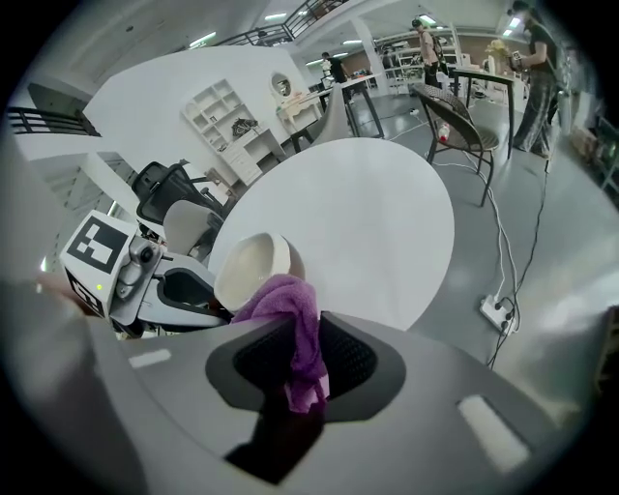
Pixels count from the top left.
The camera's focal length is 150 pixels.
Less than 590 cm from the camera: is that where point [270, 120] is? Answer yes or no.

yes

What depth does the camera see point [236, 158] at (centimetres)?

roughly 221.6 cm

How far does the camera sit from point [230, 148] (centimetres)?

roughly 208.0 cm

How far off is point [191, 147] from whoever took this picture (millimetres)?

roughly 1977 mm

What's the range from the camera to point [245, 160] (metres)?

roughly 2.313 m

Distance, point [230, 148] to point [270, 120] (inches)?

roughly 50.3 in

